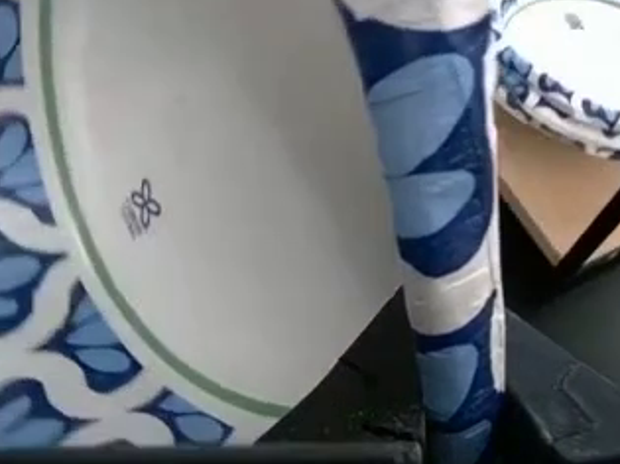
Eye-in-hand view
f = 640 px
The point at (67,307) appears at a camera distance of 166 mm.
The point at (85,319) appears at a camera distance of 167 mm.
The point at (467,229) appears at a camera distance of 60 mm.
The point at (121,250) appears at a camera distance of 167 mm.
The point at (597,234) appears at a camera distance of 315 mm.
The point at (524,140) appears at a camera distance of 394 mm.
